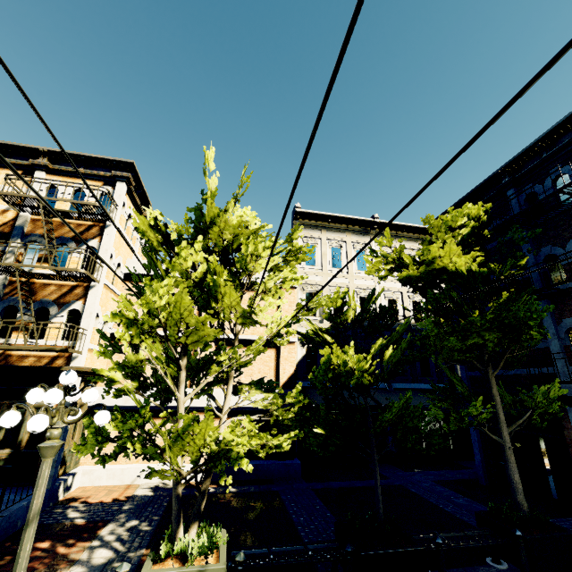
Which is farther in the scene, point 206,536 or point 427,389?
point 427,389

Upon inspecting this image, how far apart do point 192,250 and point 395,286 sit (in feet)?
47.1

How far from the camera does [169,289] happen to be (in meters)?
5.10

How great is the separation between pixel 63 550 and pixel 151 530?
5.96 feet

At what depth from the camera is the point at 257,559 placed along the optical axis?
5301 millimetres

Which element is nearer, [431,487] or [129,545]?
[129,545]

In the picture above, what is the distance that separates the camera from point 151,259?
242 inches

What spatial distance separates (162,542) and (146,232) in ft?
19.8

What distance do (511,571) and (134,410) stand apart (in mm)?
12407

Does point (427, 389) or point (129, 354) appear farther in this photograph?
point (427, 389)

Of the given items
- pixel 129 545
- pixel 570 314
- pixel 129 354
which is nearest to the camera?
pixel 129 354

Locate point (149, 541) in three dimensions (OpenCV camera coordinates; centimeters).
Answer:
(-325, 608, 681)

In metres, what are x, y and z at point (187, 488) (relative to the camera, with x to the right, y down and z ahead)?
(-3.52, 7.22, 10.20)

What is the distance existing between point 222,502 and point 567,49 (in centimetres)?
1161

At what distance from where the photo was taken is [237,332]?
6820 millimetres

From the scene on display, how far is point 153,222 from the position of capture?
6668 millimetres

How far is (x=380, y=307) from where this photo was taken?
783cm

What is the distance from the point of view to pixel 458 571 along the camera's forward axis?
5.85 meters

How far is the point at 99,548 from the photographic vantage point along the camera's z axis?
643cm

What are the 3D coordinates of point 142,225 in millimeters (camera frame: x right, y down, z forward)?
(-3250, -1367, 6480)

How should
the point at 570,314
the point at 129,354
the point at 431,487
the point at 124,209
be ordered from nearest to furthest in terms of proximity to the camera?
the point at 129,354 → the point at 570,314 → the point at 431,487 → the point at 124,209

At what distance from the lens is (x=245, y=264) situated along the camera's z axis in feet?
19.4

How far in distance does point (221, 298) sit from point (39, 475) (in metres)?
3.86
